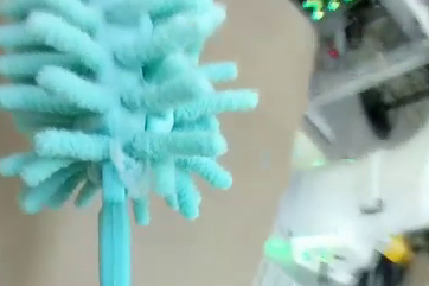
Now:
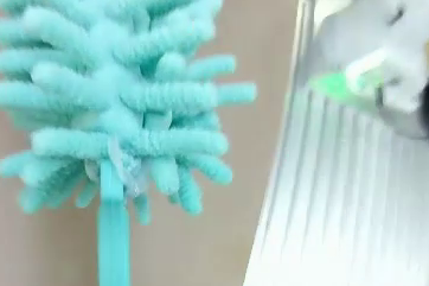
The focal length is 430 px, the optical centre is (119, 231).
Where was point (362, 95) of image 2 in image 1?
[304, 266]
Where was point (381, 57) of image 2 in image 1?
[337, 240]
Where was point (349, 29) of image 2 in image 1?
[314, 200]
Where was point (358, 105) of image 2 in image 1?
[296, 276]
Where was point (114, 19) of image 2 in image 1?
moved
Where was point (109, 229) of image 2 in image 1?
moved
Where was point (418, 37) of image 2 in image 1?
[385, 231]
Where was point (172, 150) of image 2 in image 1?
moved
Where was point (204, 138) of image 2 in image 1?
moved
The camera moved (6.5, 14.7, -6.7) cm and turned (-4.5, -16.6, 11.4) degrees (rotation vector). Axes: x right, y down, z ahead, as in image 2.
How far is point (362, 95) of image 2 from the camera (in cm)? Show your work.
Same point in image 1: (304, 266)
Lens distortion: too large to triangulate
Estimated depth ≈ 57.6 cm
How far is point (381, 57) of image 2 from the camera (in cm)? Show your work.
Same point in image 1: (337, 240)
Lens distortion: too large to triangulate
Estimated depth ≈ 50.5 cm
